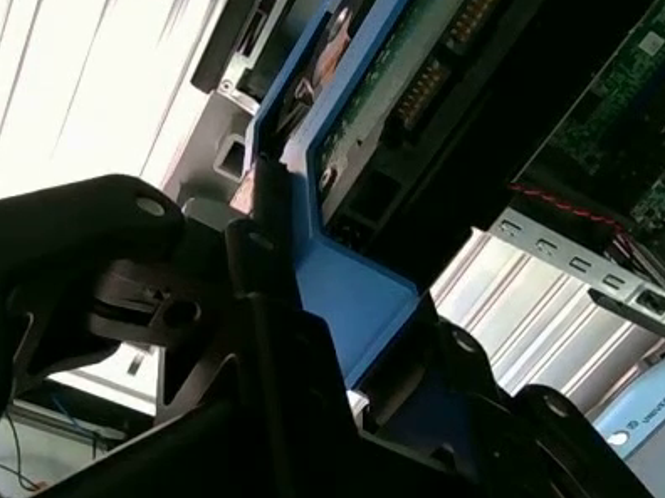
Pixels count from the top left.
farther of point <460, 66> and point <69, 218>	Point <460, 66>
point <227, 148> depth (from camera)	0.427 m
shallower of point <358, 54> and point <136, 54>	Point <358, 54>
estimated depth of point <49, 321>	0.095 m
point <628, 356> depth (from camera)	0.596 m
